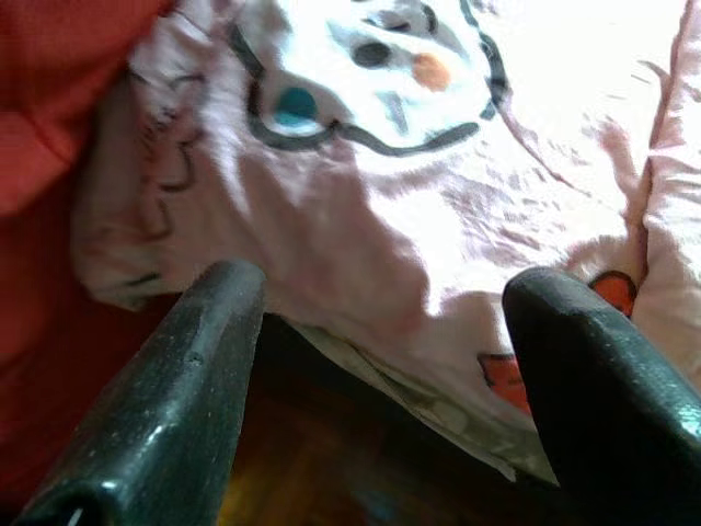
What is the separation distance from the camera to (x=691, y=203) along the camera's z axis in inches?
8.65

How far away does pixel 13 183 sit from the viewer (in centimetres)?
26.8

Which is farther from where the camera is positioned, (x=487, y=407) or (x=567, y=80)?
(x=567, y=80)

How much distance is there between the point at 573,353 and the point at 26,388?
1.476ft

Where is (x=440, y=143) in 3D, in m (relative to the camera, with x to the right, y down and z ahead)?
(0.052, -0.069, 0.258)

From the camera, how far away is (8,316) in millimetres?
332

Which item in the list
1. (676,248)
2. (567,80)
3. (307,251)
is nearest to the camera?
(676,248)

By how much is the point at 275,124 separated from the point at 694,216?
0.227 metres

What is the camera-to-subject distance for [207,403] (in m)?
0.062

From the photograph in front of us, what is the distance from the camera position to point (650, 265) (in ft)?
0.711

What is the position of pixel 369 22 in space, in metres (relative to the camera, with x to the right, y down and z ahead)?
(0.012, -0.154, 0.284)

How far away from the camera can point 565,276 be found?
92 mm

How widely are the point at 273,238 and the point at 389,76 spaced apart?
122 millimetres

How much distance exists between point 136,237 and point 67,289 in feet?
0.303

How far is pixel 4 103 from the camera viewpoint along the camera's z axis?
23.9cm

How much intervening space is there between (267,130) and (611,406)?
9.37 inches

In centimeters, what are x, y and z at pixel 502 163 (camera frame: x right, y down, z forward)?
(8.9, -5.7, 26.0)

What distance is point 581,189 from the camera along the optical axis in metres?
0.255

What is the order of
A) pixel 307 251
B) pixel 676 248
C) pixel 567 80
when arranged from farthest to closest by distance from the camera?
pixel 567 80 > pixel 307 251 > pixel 676 248

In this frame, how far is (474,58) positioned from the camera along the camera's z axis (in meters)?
0.286

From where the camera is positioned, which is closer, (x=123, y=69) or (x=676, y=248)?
(x=676, y=248)

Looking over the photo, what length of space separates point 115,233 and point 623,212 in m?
0.350
